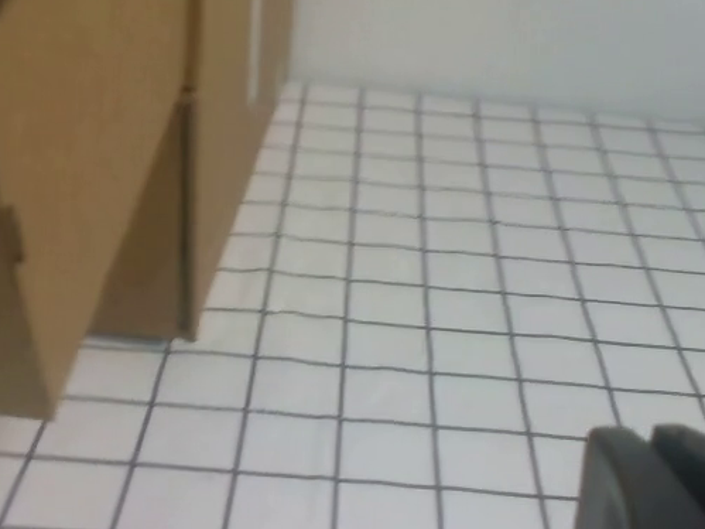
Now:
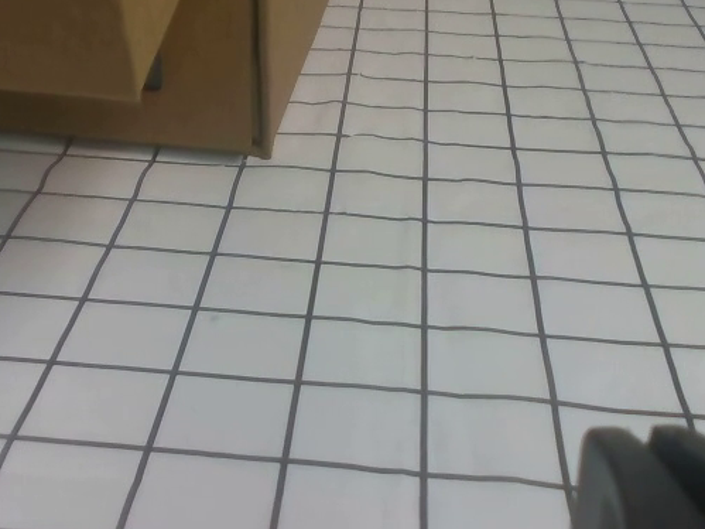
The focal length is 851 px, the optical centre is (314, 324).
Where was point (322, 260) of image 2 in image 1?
[239, 470]
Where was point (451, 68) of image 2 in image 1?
[374, 227]
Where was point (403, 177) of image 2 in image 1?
[322, 365]
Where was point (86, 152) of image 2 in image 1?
hidden
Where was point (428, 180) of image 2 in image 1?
[346, 368]
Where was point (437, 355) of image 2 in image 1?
out of view
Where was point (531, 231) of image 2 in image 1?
[442, 431]
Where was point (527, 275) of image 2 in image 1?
[435, 487]
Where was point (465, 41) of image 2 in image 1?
[390, 193]
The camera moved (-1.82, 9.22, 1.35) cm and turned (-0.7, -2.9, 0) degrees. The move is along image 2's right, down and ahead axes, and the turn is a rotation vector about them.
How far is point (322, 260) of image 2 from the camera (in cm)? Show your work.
In image 1: (239, 470)
Lens distortion: small
With the camera's turn undone = (239, 470) rotated by (0.7, 2.9, 0) degrees = (282, 459)
Disparity in y = 459 - 260 = 199 px
Pixels from centre = 459 - 324 = 135 px
Depth = (focal length * move down - pixels from centre * move ahead) / disparity = (851 * 9.22 - 135 * 1.35) / 199 = (7846.22 - 182.25) / 199 = 7663.97 / 199 = 38.5 cm
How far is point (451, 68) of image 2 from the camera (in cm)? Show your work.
In image 1: (374, 227)
Lens distortion: small
With the camera's turn undone = (374, 227) rotated by (0.7, 2.9, 0) degrees = (418, 216)
Disparity in y = 216 - 68 = 148 px
Pixels from centre = 216 - 324 = -108 px
Depth = (focal length * move down - pixels from centre * move ahead) / disparity = (851 * 9.22 - (-108) * 1.35) / 148 = (7846.22 - (-145.8)) / 148 = 7992.02 / 148 = 54.0 cm
